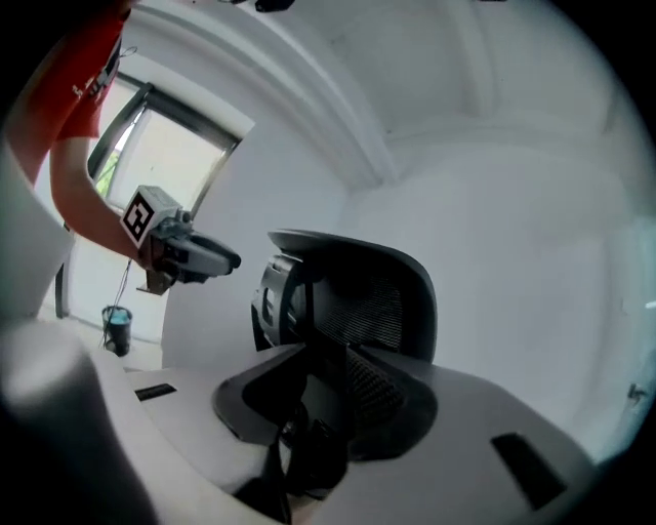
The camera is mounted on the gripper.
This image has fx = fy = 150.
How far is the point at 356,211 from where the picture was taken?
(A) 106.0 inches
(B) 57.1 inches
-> B
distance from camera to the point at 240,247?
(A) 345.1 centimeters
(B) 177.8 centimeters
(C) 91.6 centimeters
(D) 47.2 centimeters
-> C
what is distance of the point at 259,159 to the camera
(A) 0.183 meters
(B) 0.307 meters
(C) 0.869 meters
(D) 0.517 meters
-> C
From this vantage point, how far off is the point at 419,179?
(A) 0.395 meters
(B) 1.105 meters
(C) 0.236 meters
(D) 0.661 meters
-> B
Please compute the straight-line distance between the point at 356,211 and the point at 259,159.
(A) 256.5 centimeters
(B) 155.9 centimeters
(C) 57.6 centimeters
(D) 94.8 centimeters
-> D
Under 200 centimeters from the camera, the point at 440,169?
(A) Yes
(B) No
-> A
